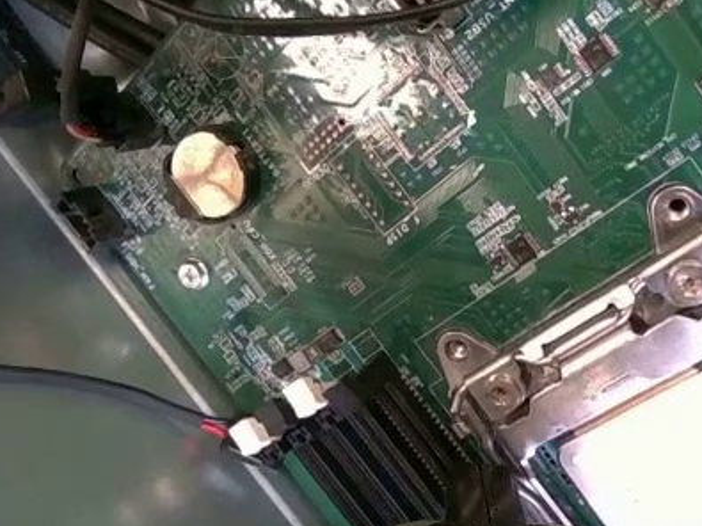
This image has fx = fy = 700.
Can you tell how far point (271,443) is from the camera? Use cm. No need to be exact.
17
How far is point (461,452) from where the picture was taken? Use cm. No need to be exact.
16
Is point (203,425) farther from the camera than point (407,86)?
Yes.
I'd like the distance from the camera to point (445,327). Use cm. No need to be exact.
16
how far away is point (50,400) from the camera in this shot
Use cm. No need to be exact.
16
